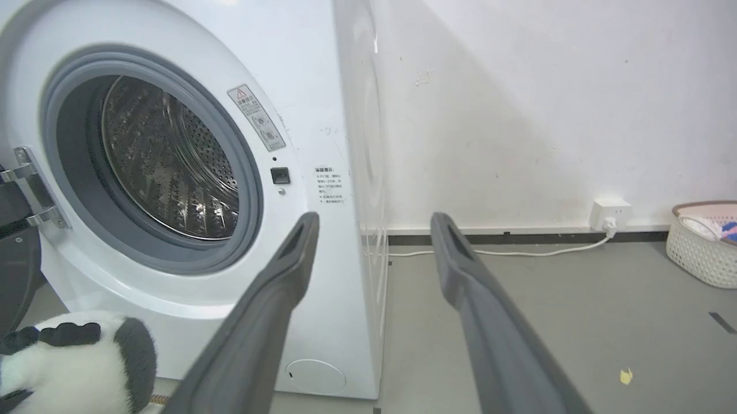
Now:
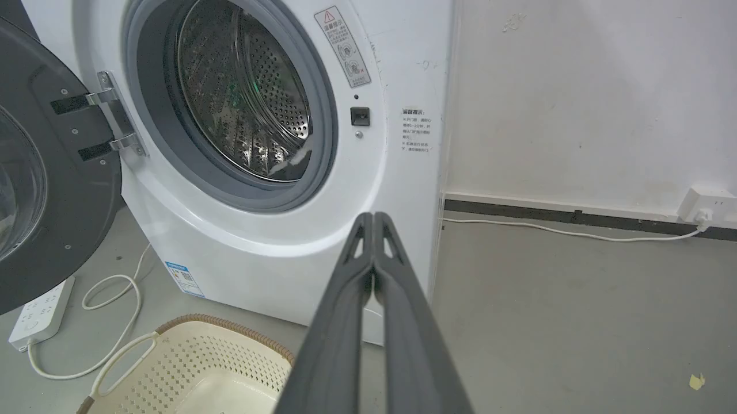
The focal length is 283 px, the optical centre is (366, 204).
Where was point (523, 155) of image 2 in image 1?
[451, 188]
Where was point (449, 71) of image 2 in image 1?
[348, 135]
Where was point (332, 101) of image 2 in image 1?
[253, 164]
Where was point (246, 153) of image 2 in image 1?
[182, 212]
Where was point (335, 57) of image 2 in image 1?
[251, 126]
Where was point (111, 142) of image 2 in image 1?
[29, 218]
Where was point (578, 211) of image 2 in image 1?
[507, 233]
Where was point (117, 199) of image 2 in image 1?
[35, 277]
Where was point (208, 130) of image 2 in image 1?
[138, 194]
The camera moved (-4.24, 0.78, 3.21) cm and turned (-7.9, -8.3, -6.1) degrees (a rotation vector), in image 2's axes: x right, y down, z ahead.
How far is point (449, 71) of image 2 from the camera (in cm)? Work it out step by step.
Match in image 1: (348, 135)
Lens distortion: small
Corrected for the turn = (348, 135) rotated by (7.9, 8.3, 6.1) degrees = (399, 92)
Disparity in x = 399 − 449 = -50 px
Pixels from centre = 399 − 366 = 33 px
Depth = (focal length × move right − pixels from centre × move ahead) ÷ disparity = (283 × (-4.24) − 33 × 3.21) ÷ (-50) = (-1199.92 − 105.93) ÷ (-50) = -1305.85 ÷ (-50) = 26.1 cm
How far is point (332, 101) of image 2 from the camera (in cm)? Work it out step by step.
Match in image 1: (253, 164)
Lens distortion: small
Corrected for the turn = (253, 164) rotated by (7.9, 8.3, 6.1) degrees = (302, 116)
Disparity in x = 302 − 332 = -30 px
Pixels from centre = 302 − 366 = -64 px
Depth = (focal length × move right − pixels from centre × move ahead) ÷ disparity = (283 × (-4.24) − (-64) × 3.21) ÷ (-30) = (-1199.92 − (-205.44)) ÷ (-30) = -994.48 ÷ (-30) = 33.1 cm
